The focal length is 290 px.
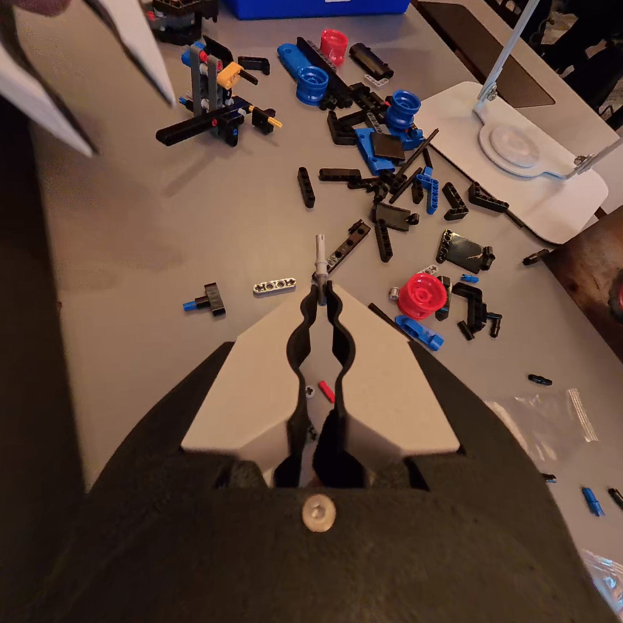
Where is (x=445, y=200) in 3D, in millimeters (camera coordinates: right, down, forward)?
(134, -110, 280)

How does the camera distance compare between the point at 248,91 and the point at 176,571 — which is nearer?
the point at 176,571

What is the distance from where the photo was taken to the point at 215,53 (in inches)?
10.46

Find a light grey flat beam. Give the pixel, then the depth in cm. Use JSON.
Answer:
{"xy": [274, 285], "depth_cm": 20.7}

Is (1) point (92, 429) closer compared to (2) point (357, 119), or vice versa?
(1) point (92, 429)

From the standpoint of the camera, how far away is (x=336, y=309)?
114mm

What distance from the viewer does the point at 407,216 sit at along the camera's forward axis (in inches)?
10.09

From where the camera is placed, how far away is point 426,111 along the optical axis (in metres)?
0.329

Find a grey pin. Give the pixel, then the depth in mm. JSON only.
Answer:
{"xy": [320, 255], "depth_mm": 155}

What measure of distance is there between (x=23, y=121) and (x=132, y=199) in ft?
0.319

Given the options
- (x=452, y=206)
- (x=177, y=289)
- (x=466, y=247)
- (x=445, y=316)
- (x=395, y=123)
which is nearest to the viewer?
(x=177, y=289)

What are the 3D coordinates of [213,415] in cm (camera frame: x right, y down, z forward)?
(-2.4, 2.5, 7.1)

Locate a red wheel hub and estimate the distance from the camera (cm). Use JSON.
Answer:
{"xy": [422, 296], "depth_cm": 21.6}

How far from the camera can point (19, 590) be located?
11.6 cm

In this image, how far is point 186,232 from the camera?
0.217 meters

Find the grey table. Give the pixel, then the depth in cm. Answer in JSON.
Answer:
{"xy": [136, 231], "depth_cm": 21.0}

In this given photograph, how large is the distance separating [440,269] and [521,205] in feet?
0.456

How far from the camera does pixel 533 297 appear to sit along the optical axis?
247 millimetres

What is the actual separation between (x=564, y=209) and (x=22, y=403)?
46.9 centimetres

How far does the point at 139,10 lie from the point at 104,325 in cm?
16.0

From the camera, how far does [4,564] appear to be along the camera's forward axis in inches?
4.65
